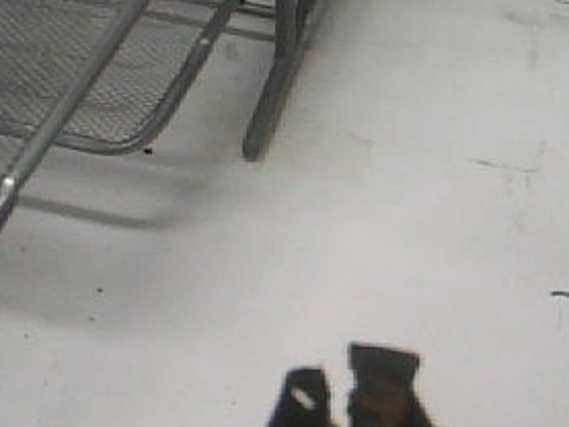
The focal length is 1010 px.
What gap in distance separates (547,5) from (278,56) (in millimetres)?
167

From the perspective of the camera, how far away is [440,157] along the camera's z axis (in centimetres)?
46.9

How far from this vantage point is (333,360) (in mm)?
390

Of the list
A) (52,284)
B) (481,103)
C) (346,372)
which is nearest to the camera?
(346,372)

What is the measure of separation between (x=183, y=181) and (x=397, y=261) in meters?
0.10

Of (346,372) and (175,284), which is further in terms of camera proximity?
(175,284)

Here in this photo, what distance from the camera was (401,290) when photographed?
0.41 meters

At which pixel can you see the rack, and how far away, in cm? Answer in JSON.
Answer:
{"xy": [3, 204], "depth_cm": 29.9}

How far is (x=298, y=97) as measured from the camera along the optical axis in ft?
1.63

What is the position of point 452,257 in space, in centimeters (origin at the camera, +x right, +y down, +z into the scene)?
(7.1, 1.9, 42.6)

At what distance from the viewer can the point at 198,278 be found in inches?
16.45

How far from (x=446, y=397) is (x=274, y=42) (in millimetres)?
226

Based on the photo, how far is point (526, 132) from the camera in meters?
0.48

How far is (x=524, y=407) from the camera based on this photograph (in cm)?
37.5

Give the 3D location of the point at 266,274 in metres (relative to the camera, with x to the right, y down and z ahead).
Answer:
(-0.008, 0.025, 0.420)

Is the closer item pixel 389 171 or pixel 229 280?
pixel 229 280

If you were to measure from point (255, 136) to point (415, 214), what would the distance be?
0.08m

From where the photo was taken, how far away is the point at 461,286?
41.5 cm
